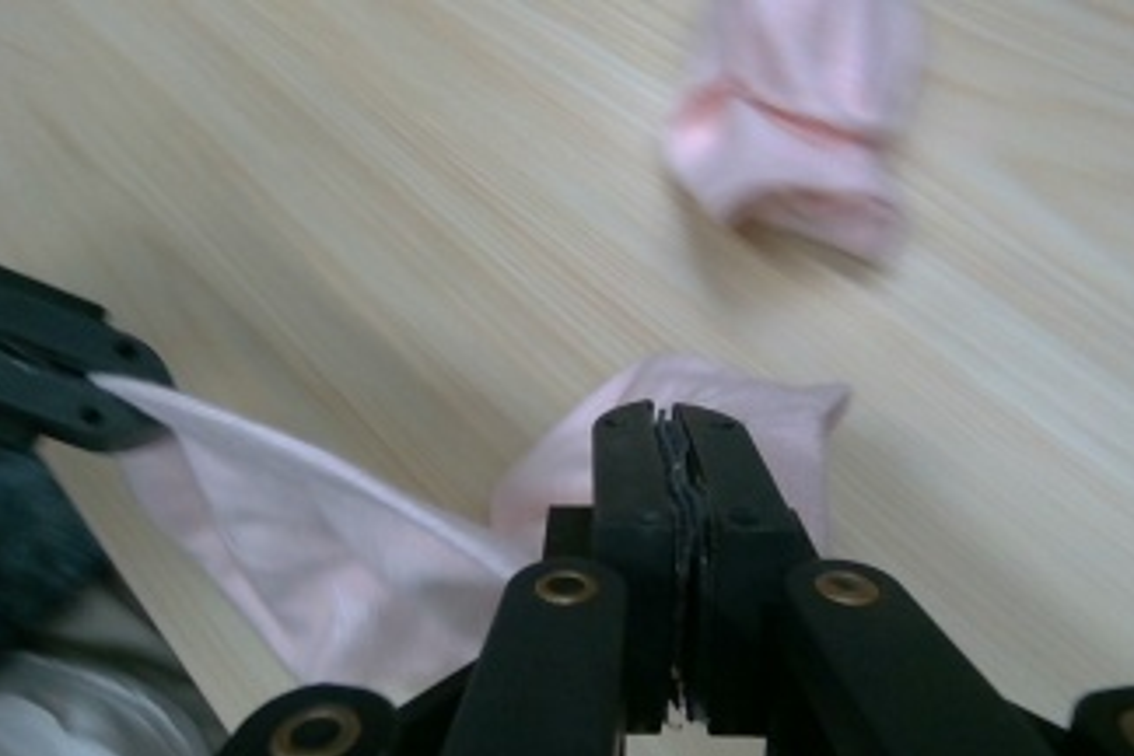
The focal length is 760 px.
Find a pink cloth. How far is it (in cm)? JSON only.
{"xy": [803, 85], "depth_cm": 20.9}
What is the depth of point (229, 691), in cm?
19.6
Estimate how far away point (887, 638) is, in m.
0.06
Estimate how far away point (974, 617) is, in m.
0.16
